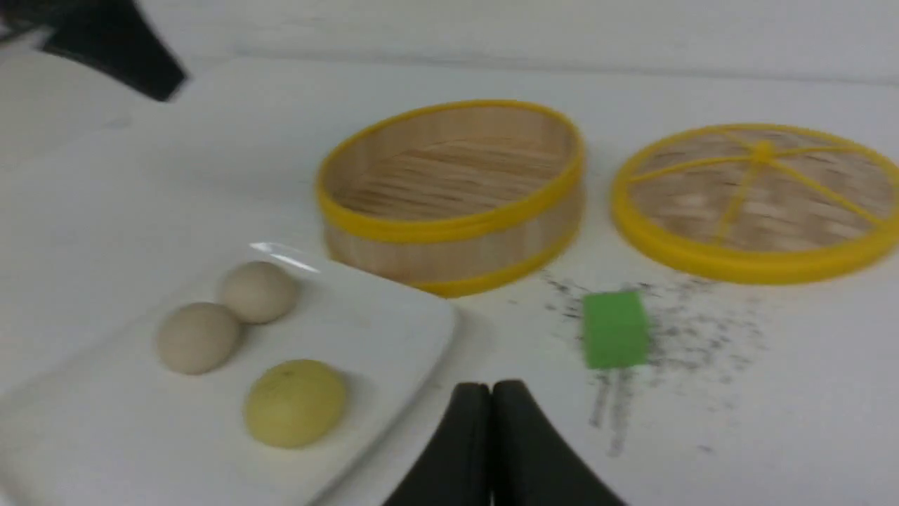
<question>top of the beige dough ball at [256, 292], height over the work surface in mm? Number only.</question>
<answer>40</answer>
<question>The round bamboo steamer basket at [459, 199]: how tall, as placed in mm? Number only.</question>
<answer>63</answer>
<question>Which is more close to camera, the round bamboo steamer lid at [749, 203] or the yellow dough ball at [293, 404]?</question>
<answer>yellow dough ball</answer>
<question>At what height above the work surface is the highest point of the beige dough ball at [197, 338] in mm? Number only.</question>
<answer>42</answer>
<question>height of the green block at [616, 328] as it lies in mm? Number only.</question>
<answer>34</answer>
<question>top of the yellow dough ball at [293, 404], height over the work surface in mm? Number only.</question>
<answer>45</answer>
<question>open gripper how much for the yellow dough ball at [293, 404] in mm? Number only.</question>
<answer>55</answer>
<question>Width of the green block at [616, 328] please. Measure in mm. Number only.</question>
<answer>37</answer>
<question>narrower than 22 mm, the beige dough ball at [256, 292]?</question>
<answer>No.</answer>
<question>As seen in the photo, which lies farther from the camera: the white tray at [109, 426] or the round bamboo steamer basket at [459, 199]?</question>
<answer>round bamboo steamer basket</answer>
